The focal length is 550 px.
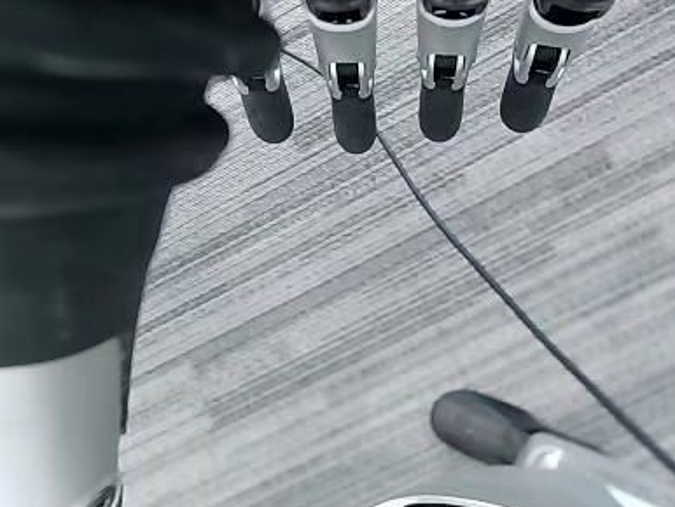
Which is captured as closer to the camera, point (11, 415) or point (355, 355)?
point (11, 415)

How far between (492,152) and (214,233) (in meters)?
0.322

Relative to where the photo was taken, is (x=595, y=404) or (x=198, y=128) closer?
(x=198, y=128)

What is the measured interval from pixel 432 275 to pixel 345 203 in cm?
12.5

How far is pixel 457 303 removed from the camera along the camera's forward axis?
57.2 cm

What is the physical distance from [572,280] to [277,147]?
35.0cm

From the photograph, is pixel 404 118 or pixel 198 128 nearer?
pixel 198 128

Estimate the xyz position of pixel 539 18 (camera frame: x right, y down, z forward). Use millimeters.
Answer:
(45, -53, 125)

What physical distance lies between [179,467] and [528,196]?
0.480 metres

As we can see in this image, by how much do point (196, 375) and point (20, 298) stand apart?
0.592 meters

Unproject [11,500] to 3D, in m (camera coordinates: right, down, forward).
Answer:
(-0.044, 0.033, 0.074)

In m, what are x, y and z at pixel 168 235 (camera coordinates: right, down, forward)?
(-0.200, -0.022, 0.650)

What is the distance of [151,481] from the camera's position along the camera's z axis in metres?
0.617

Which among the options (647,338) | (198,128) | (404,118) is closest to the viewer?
(198,128)

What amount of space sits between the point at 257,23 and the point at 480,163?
546mm

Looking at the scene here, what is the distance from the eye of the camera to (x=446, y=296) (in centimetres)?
57.5

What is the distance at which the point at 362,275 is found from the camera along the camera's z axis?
596mm

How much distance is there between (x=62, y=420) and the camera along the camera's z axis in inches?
2.78

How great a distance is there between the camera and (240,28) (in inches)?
2.52

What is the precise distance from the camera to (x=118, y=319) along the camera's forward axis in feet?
0.232

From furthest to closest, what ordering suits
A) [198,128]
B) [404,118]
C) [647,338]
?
[404,118] → [647,338] → [198,128]

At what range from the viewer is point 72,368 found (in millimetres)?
67

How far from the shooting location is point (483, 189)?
0.581 m
